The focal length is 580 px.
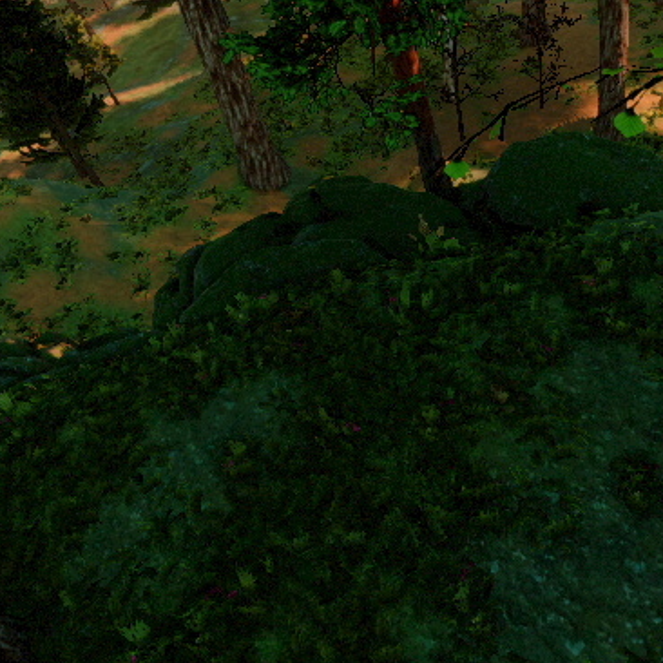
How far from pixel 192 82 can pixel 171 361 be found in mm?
32807

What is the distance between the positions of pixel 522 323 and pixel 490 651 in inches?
142

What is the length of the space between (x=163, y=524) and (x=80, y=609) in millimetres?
1114

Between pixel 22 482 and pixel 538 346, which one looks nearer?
pixel 538 346

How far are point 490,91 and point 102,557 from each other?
25.4 meters

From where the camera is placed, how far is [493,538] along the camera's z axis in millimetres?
5937

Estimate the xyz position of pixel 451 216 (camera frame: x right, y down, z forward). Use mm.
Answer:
(2543, -2453, 11779)

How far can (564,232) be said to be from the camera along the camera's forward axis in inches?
330

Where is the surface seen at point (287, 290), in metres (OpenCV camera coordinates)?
(-0.71, -0.73, 9.68)

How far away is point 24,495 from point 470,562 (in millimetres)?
5645

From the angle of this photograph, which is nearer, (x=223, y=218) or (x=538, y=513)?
(x=538, y=513)

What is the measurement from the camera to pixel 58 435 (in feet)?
27.6

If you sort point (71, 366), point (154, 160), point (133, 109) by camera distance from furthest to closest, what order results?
point (133, 109) → point (154, 160) → point (71, 366)

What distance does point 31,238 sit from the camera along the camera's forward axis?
72.2 ft

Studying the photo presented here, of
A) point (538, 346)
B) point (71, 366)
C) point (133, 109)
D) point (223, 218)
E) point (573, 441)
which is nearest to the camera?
point (573, 441)

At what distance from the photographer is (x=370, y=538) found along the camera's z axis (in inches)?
248

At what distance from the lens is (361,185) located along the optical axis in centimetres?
1258

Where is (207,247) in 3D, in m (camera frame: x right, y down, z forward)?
(-2.63, -1.88, 12.48)

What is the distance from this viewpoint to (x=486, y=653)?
5.42 metres

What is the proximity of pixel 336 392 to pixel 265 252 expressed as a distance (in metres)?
4.14

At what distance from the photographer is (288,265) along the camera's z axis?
10.4 metres

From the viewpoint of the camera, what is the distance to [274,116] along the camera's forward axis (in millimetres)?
28170

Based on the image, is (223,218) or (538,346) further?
(223,218)
